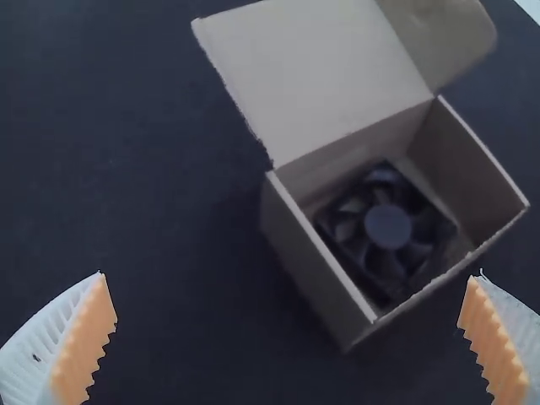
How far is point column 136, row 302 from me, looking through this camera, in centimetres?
about 35.4 centimetres
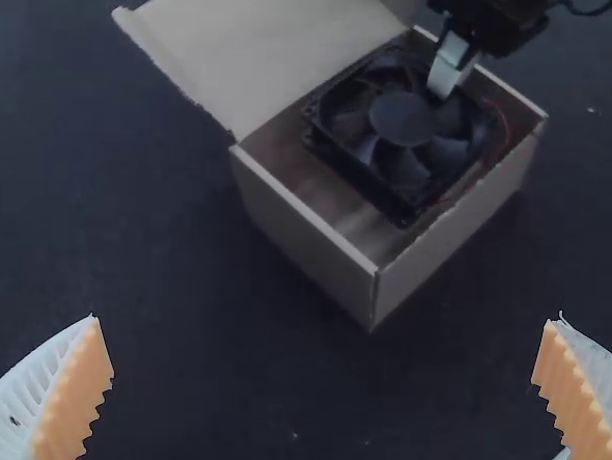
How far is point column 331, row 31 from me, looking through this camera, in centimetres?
about 38.7 centimetres
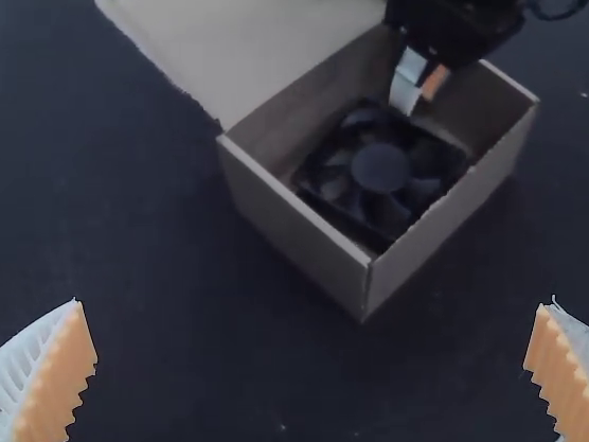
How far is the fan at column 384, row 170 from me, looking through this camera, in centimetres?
about 40.3 centimetres
